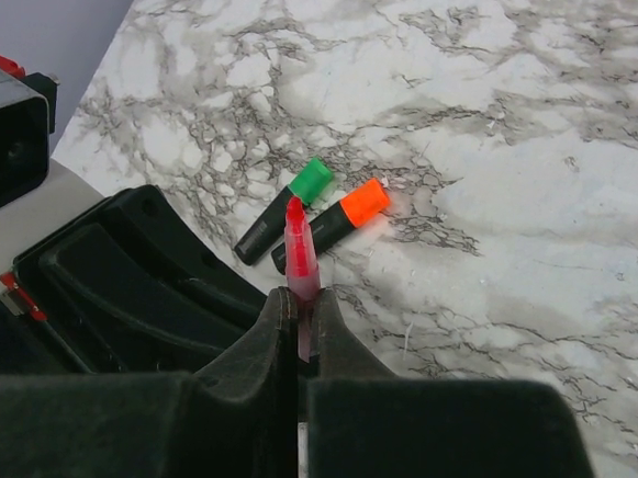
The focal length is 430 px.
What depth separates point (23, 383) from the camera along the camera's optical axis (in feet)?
0.11

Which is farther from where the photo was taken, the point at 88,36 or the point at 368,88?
the point at 88,36

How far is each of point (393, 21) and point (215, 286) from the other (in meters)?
0.31

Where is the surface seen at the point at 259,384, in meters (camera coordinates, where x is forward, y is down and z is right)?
(0.069, 0.024, -0.010)

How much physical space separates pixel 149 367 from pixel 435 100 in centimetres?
28.0

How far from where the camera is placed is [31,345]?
0.16 m

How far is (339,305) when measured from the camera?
32.8cm

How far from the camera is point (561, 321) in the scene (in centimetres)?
25.8

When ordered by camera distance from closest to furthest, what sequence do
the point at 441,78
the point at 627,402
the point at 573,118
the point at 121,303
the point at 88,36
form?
1. the point at 121,303
2. the point at 627,402
3. the point at 573,118
4. the point at 441,78
5. the point at 88,36

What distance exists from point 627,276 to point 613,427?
8.6 cm

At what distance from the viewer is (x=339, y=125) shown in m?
0.37

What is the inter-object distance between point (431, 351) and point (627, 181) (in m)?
0.16

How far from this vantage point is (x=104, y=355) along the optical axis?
155 millimetres

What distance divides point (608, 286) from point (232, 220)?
0.30m

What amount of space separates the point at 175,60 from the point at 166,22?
0.07 metres

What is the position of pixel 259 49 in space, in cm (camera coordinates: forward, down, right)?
(44.1, -19.4, -6.0)

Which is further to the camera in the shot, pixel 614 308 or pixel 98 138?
pixel 98 138

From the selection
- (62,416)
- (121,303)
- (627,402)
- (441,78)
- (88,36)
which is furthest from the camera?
(88,36)

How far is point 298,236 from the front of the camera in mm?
131

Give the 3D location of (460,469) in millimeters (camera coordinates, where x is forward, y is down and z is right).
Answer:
(30, 16, 10)

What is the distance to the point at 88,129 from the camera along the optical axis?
550mm

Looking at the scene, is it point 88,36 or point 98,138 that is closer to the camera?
point 98,138

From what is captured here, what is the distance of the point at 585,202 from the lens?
0.27 meters
